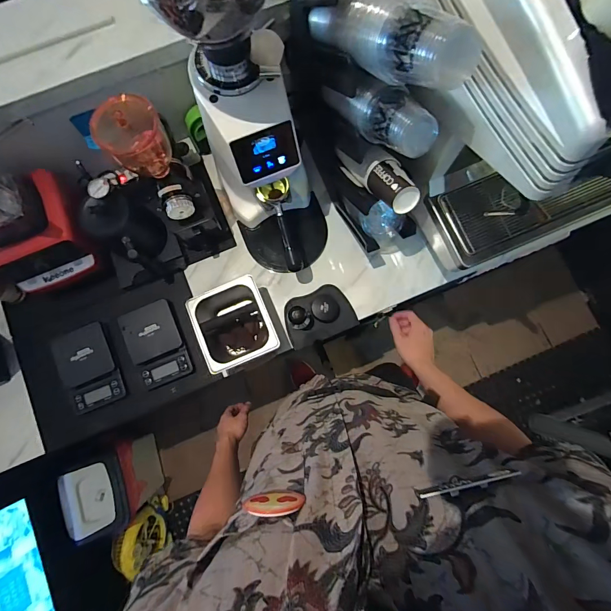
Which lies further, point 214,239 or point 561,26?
point 214,239

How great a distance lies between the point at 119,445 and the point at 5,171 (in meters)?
0.941

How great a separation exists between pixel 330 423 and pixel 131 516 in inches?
44.39

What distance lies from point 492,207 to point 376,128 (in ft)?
1.125

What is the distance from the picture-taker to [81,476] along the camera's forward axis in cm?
109.9

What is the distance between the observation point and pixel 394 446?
351mm

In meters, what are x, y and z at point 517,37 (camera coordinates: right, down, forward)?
(0.241, -0.305, 0.379)

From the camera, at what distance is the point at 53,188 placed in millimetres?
709

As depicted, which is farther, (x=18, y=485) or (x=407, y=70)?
(x=18, y=485)

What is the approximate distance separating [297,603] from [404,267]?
28.69 inches

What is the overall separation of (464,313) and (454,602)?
1.468 meters

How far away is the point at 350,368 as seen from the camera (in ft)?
5.066

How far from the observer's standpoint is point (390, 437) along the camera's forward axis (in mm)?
370

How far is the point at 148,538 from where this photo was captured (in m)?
1.297

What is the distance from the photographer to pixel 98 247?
0.793m

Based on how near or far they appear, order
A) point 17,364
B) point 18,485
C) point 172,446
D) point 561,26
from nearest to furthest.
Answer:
point 561,26, point 17,364, point 18,485, point 172,446

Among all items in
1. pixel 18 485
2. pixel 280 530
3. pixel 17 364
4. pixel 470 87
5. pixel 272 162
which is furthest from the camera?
pixel 18 485

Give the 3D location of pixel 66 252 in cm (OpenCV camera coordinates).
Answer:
(-52.6, -11.7, 73.1)

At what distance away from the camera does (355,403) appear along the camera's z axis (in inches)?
18.12

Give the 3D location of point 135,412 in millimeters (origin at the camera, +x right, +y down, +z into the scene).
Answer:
(-425, 269, 831)

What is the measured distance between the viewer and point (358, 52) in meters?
0.452

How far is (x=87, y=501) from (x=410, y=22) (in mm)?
1458
